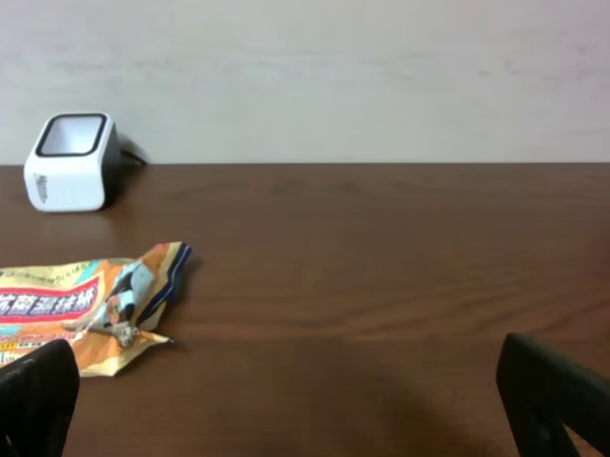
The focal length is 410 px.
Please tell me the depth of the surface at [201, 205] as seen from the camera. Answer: 50 centimeters
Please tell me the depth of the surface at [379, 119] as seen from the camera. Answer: 60 centimeters
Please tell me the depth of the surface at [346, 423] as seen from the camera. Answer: 26 centimeters
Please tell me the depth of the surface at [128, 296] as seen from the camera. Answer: 28 centimeters
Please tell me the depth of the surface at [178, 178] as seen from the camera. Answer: 57 centimeters
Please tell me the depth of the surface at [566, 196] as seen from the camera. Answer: 55 centimeters
